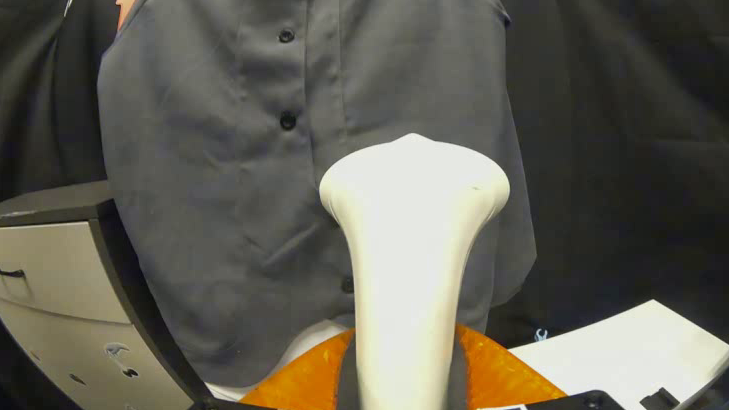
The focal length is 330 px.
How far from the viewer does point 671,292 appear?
0.68m

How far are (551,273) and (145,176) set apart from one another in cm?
129.1

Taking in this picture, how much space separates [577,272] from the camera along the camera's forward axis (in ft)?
3.28

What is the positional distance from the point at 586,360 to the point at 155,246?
0.73 metres

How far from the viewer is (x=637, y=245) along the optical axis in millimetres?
783

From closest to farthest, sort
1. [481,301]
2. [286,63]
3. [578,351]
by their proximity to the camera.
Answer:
[286,63] → [481,301] → [578,351]

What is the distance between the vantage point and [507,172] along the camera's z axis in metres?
0.30

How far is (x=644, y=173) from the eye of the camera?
0.74 metres

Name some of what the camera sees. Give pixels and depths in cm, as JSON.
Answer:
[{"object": "steamer", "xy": [410, 263], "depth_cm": 12.6}, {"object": "shirt", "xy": [255, 152], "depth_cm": 28.5}]

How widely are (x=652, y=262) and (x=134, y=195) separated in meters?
1.26

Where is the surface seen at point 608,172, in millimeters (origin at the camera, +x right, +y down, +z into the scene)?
(803, -119, 862)

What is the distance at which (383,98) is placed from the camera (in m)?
0.29

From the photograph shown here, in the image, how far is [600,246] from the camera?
912 mm

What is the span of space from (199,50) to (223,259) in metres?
0.24

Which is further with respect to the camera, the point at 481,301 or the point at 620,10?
the point at 620,10

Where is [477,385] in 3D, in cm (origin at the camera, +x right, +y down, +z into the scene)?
(3.5, 6.9, 8.8)

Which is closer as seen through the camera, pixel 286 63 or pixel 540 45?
pixel 286 63

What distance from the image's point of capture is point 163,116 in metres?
0.26
